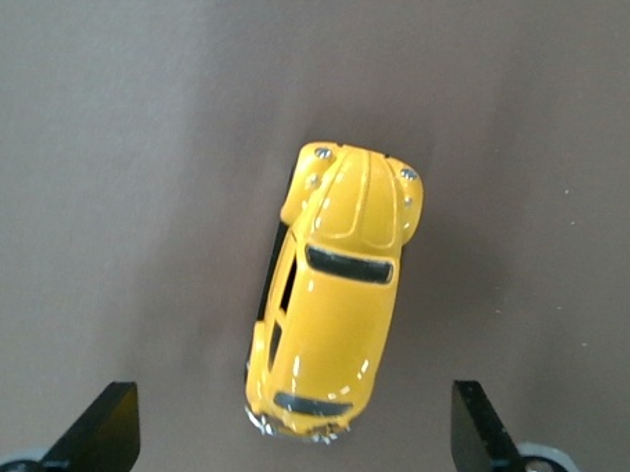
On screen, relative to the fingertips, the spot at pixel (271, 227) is higher.
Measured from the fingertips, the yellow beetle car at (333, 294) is 3 cm away.
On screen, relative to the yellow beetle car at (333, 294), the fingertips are lower.
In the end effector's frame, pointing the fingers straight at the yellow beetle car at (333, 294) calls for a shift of 1 cm to the right and 3 cm up.
